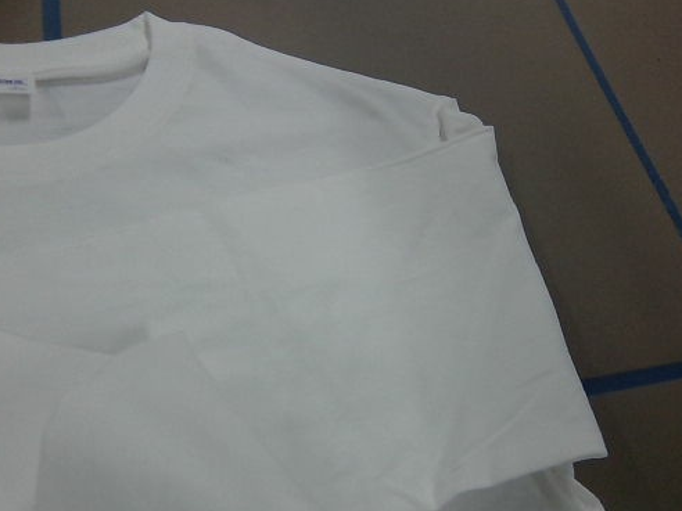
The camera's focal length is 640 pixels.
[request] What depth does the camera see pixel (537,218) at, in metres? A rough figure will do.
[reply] 0.42 m from the camera.
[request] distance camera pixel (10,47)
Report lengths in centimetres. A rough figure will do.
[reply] 36 cm.
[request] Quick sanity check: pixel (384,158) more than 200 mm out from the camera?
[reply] Yes.
